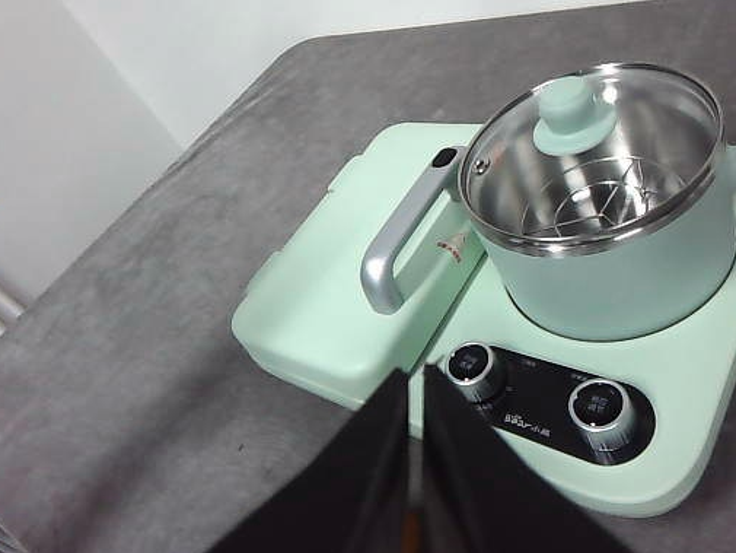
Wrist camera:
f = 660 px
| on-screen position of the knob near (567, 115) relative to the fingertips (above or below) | above |
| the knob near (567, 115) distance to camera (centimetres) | 36.8 |
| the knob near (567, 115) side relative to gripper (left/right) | right |
